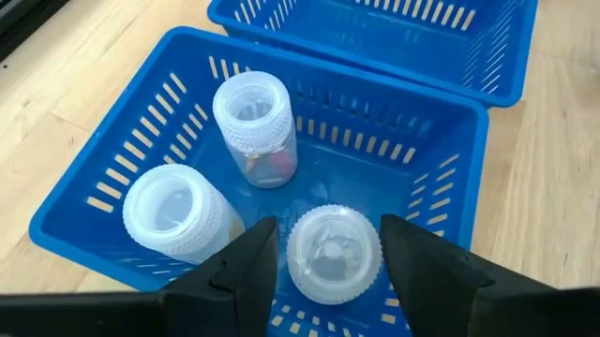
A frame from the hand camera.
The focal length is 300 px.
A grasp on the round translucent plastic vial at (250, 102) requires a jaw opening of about 0.029 metres.
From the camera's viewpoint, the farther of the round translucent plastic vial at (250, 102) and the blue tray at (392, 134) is the blue tray.
